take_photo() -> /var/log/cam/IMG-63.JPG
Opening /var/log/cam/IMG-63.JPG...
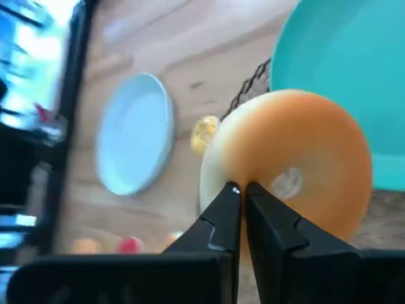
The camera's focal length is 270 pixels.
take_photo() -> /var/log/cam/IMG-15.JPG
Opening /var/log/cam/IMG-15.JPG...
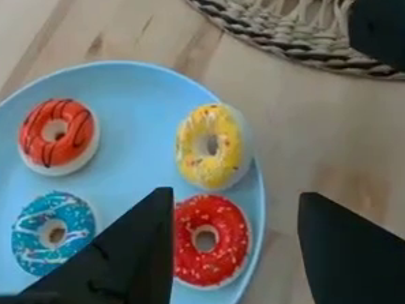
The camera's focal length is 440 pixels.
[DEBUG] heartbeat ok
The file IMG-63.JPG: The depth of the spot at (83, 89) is 62cm.
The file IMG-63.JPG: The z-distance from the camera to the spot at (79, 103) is 62cm.
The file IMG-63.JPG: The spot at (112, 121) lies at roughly 48cm from the camera.
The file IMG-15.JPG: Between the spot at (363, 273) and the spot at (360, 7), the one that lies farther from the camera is the spot at (360, 7).
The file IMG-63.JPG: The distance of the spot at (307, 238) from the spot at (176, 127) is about 33cm.
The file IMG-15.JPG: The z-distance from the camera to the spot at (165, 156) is 28cm.
